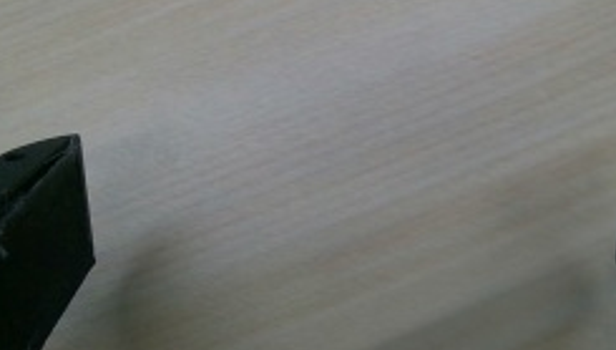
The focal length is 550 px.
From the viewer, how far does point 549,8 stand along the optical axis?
12.5 cm

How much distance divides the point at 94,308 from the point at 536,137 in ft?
0.317

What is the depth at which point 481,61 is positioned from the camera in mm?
121

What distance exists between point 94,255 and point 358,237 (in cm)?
5.0

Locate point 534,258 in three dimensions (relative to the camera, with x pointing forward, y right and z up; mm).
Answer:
(109, 44, -16)

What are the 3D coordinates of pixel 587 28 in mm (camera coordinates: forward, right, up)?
(123, 64, 34)

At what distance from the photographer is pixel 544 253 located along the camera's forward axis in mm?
109

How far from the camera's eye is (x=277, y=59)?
0.404ft

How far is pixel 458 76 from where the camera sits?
0.120 meters

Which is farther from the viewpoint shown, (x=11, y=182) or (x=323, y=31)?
(x=323, y=31)

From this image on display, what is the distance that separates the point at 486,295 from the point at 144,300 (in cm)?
6.6

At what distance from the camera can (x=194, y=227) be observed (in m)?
0.113

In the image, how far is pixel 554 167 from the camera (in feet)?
0.373

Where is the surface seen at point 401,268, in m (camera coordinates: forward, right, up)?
(0.109, 0.018, -0.018)

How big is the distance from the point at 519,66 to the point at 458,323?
2.26 inches

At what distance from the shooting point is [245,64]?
0.403 ft

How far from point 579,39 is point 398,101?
0.147 feet

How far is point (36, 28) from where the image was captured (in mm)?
127

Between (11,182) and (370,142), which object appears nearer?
(11,182)
